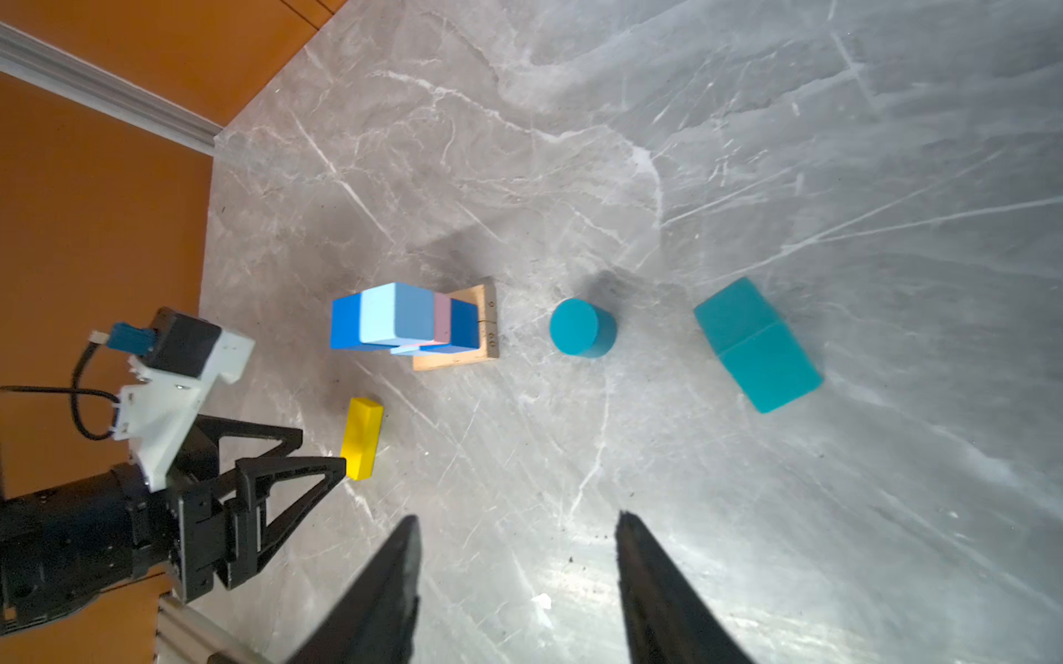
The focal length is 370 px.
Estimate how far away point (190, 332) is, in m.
0.216
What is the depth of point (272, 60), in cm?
57.6
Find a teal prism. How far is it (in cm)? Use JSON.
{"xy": [758, 344], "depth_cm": 16.3}
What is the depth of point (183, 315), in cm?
21.4
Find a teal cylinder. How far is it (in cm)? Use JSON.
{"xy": [583, 327], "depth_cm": 20.4}
